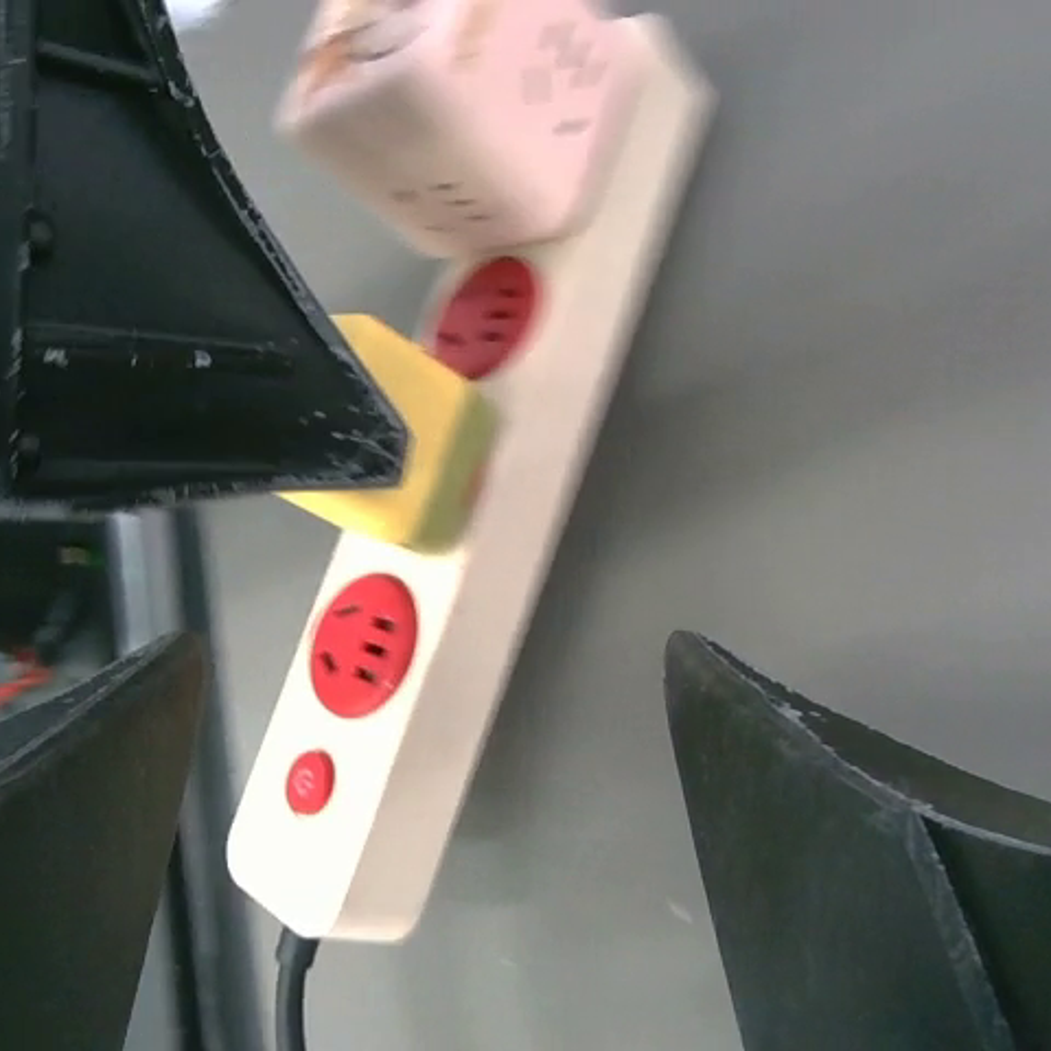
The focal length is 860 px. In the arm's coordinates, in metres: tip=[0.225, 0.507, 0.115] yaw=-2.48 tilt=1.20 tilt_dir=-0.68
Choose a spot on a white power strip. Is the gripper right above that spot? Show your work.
White power strip: pixel (355, 793)
Going straight down, the gripper lands at: (619, 690)
Offset right in the picture ≈ -0.045 m
Offset up in the picture ≈ -0.026 m
Picture right, in the arm's axes = (cos(yaw), sin(yaw)) = (cos(-2.48), sin(-2.48)) = (-0.789, -0.614)
Picture up, in the arm's axes = (-sin(yaw), cos(yaw)) = (0.614, -0.789)
Move = offset right × picture right + offset up × picture up = -0.045 × (-0.789, -0.614) + (-0.026) × (0.614, -0.789) = (0.020, 0.048) m
New position = tip + move = (0.225, 0.507) + (0.020, 0.048) = (0.245, 0.555) m
Length of the move = √(0.020² + 0.048²) = 0.052 m
Lined up (within 0.02 m)? 0.052 ≥ 0.02, so no
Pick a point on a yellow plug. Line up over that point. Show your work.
Yellow plug: pixel (447, 417)
Going straight down, the gripper lands at: (619, 690)
Offset right in the picture ≈ -0.010 m
Offset up in the picture ≈ 0.054 m
Picture right, in the arm's axes = (cos(yaw), sin(yaw)) = (cos(-2.48), sin(-2.48)) = (-0.789, -0.614)
Picture up, in the arm's axes = (-sin(yaw), cos(yaw)) = (0.614, -0.789)
Move = offset right × picture right + offset up × picture up = -0.010 × (-0.789, -0.614) + 0.054 × (0.614, -0.789) = (0.041, -0.036) m
New position = tip + move = (0.225, 0.507) + (0.041, -0.036) = (0.266, 0.471) m
Length of the move = √(0.041² + (-0.036)²) = 0.055 m
Already lined up (within 0.02 m)? 0.055 ≥ 0.02, so no
